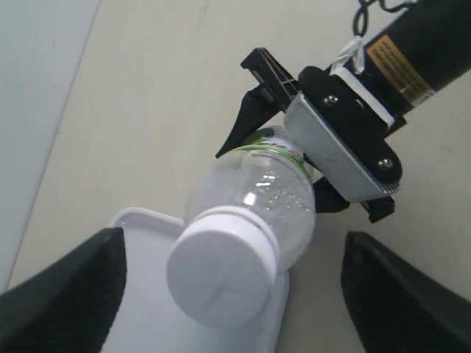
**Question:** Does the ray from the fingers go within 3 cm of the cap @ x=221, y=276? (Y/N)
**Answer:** Y

